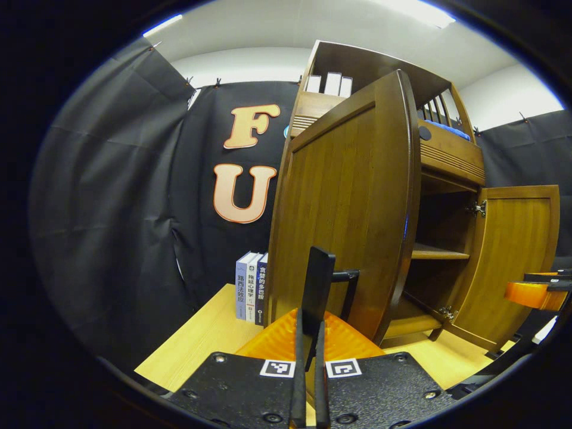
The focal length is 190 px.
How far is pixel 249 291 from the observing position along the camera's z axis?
0.570 feet

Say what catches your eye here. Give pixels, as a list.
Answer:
- shoe cabinet (443, 167)

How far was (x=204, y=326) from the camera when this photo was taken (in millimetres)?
140

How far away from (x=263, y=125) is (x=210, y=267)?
0.952 ft

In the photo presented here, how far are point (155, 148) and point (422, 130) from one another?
14.34 inches

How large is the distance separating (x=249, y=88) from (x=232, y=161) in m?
0.208

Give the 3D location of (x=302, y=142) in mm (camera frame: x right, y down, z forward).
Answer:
(9, -49, 106)

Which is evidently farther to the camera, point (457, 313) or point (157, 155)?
point (157, 155)

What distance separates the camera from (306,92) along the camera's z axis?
0.118 meters

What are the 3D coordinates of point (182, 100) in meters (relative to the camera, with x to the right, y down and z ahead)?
(-0.238, -0.279, 0.299)

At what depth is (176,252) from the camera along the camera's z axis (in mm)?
274

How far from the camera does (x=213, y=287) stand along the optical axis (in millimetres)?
297

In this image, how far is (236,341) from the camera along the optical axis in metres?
0.128

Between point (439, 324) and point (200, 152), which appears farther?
point (200, 152)

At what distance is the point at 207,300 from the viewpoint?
0.296 m

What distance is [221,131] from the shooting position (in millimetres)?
304

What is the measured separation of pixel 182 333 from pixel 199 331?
1.8cm

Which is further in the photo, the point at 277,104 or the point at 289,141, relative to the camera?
the point at 277,104
